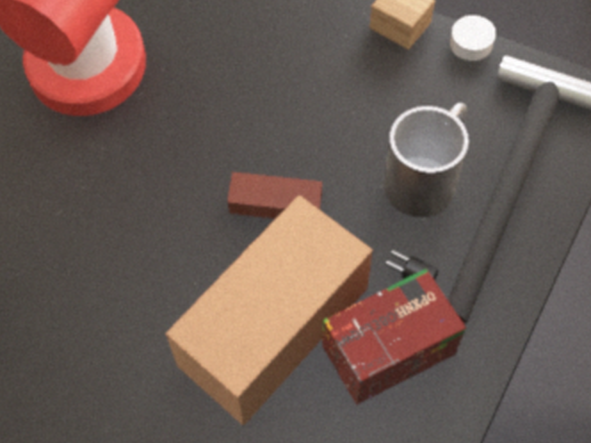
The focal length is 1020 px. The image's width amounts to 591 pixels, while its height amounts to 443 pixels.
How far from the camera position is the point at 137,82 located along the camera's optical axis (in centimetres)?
116.9

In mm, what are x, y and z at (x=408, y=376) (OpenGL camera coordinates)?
(105, -147, -1016)

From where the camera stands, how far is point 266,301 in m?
0.956

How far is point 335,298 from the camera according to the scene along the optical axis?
0.978 m

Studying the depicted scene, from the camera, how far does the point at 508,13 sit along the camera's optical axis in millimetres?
2190

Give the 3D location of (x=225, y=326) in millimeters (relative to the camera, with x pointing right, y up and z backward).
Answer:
(-65, -96, -945)

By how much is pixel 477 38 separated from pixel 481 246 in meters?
0.256

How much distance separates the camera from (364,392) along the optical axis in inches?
38.78

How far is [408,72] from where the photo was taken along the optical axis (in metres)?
1.179

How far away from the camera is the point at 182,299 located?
1061 mm

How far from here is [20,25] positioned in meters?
1.038

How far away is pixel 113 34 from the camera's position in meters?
1.136

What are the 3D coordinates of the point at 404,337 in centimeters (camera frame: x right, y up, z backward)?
(9.7, -10.4, -96.3)
